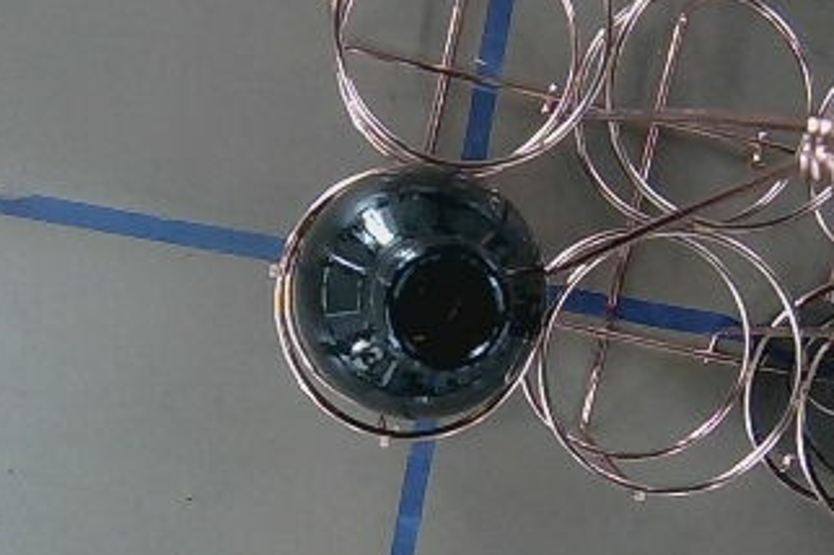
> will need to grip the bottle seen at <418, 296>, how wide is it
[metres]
Roughly 0.070 metres.
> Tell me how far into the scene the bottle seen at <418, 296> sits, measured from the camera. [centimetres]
Roughly 23.9 centimetres from the viewpoint.
